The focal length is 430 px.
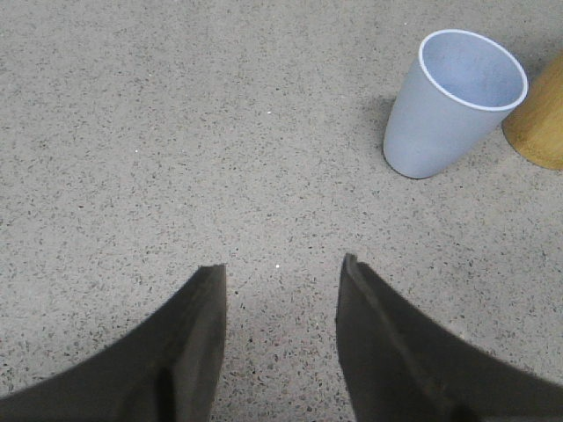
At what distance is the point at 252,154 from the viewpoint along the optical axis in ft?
1.193

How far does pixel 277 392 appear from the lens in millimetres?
272

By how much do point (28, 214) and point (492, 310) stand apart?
0.343 m

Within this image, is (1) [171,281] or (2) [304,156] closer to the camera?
(1) [171,281]

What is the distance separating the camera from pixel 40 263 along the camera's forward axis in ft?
0.950

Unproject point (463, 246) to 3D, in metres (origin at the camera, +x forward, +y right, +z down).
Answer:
(0.349, 0.146, 0.044)

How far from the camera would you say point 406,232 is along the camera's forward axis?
0.347m

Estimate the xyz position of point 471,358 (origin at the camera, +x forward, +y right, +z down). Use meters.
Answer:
(0.072, 0.031, 0.028)

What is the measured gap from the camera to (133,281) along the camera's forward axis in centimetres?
29.3

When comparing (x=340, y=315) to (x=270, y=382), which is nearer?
(x=340, y=315)

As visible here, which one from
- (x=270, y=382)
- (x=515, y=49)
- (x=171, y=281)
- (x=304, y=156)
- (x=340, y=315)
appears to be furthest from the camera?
(x=515, y=49)

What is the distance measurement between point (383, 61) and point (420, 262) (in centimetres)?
22.4

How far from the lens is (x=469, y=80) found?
1.127 ft

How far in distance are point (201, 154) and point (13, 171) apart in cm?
13.7

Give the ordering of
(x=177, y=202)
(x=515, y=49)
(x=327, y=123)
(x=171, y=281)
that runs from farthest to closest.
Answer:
(x=515, y=49)
(x=327, y=123)
(x=177, y=202)
(x=171, y=281)

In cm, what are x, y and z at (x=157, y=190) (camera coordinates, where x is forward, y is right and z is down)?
(33.2, -9.6, -0.1)

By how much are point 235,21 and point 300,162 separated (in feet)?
0.596

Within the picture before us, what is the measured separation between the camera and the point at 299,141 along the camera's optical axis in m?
0.379

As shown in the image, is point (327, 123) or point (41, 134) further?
point (327, 123)

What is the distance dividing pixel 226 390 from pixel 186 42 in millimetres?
313

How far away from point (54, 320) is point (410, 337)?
262 millimetres

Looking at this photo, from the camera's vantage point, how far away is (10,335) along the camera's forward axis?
265 millimetres

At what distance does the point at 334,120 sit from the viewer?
0.398 meters
